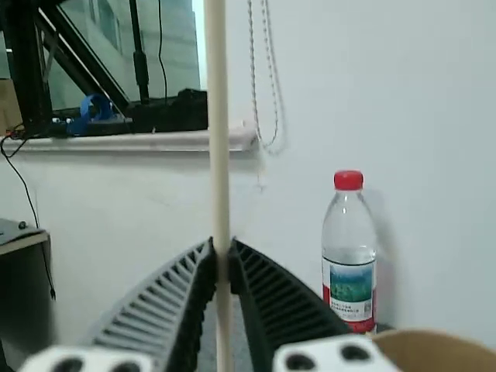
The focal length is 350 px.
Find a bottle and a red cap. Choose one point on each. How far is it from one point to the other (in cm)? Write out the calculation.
Bottle: pixel (349, 230), depth ≈ 39.7 cm
Red cap: pixel (346, 180), depth ≈ 39.0 cm
Offset across the image ≈ 5.7 cm
Depth offset = 39.7 - 39.0 = 0.7 cm
Distance = √(offset across the image² + depth offset²) = √(5.7² + 0.7²) = 5.7 cm
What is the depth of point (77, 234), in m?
0.872
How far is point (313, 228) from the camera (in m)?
0.510
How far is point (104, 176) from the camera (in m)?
0.769
